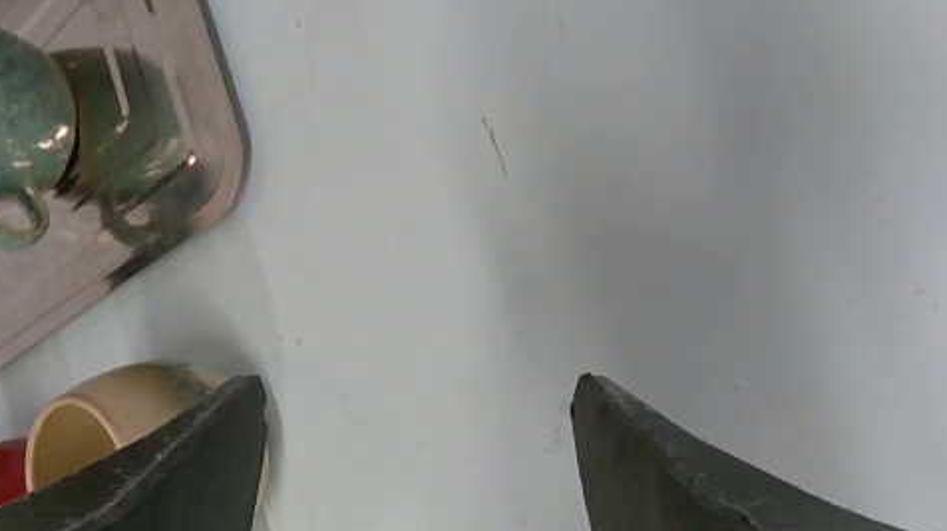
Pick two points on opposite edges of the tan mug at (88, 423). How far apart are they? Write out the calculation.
True size ≈ 8.9 cm
Endpoints: (26, 458), (190, 366)
Size in pixels = √((190 − 26)² + (458 − 366)²) = 188 px
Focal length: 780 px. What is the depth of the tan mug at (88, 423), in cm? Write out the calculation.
Depth = focal length × true size ÷ size in pixels = 780 × 8.9 ÷ 188 = 36.9 cm
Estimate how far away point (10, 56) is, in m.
0.433
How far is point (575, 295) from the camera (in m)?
0.295
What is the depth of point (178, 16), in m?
0.413
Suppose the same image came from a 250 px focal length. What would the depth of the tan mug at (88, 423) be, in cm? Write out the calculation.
Depth = focal length × true size ÷ size in pixels = 250 × 8.9 ÷ 188 = 11.8 cm
